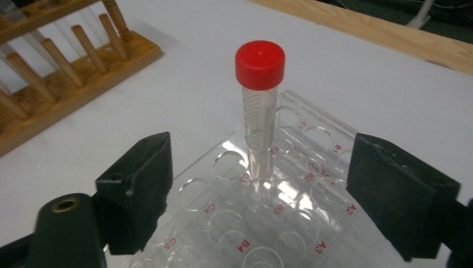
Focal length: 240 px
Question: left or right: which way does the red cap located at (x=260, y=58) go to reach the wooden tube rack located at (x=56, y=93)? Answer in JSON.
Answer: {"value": "left"}

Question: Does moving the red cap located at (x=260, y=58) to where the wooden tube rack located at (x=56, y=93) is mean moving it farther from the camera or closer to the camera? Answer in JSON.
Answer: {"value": "farther"}

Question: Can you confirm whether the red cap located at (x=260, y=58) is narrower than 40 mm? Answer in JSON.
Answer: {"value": true}

